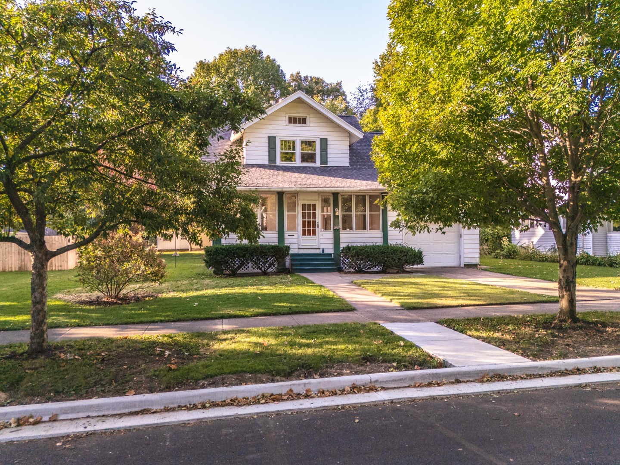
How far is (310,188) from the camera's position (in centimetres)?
1688

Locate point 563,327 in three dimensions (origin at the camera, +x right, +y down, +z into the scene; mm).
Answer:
(4498, 1693, 7625)

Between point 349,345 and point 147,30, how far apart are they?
539cm

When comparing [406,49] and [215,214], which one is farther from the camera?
[406,49]

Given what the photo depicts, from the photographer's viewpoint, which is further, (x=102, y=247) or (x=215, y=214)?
(x=102, y=247)

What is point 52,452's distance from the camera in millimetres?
3852

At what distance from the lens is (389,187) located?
9.35 meters

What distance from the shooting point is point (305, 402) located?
16.1 ft

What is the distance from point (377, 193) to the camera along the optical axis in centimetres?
1852

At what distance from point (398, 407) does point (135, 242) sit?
8.19 m

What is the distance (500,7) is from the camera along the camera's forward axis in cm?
677

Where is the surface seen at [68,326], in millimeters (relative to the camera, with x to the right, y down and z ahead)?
(-4542, 1759, 8070)

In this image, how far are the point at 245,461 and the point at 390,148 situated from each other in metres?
7.26

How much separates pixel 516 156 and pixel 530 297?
4.41m

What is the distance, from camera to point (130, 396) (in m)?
4.85

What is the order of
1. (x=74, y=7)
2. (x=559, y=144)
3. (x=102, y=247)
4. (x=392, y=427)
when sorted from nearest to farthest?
(x=392, y=427)
(x=74, y=7)
(x=559, y=144)
(x=102, y=247)

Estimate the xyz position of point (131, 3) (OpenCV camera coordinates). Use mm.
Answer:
(-2404, -3082, 5785)

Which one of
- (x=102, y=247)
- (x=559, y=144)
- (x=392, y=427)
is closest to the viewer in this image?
(x=392, y=427)

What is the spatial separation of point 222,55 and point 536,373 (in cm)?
3721

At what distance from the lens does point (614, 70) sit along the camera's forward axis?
20.5ft

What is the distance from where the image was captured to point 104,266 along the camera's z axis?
10180mm

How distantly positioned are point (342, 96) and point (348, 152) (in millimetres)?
29089

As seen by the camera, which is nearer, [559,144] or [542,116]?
[542,116]
